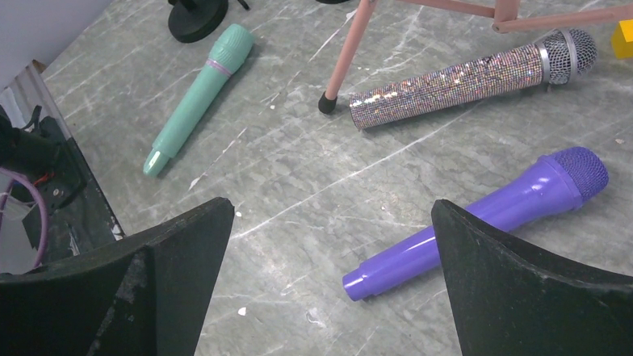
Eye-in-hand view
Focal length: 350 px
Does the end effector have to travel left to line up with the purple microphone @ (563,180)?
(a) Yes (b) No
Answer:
(b)
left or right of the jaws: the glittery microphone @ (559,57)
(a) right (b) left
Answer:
(a)
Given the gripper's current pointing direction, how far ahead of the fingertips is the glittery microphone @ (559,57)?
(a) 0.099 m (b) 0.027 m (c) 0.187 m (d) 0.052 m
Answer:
(c)
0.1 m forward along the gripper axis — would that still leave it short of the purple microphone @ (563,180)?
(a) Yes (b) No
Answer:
(b)
